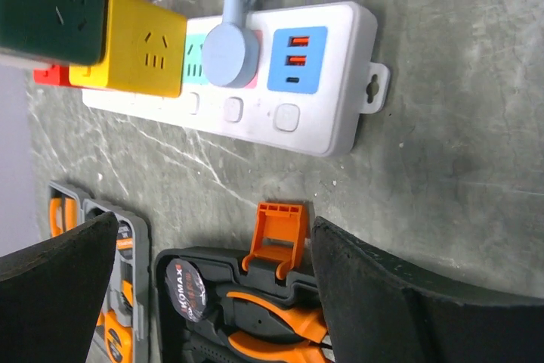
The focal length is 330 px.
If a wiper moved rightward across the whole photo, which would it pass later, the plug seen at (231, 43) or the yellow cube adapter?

The plug.

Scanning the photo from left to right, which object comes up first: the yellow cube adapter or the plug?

The yellow cube adapter.

